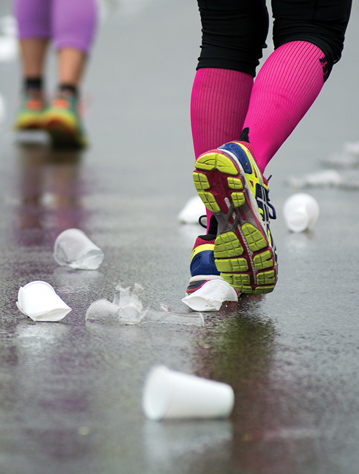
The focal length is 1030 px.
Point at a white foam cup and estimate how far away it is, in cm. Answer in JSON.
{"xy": [184, 396], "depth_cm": 124.4}
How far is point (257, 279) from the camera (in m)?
1.604
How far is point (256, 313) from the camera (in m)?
1.626
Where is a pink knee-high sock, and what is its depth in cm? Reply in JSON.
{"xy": [218, 108], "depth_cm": 179.1}
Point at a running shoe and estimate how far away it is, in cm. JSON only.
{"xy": [238, 216], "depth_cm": 158.3}
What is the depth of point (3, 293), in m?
1.735
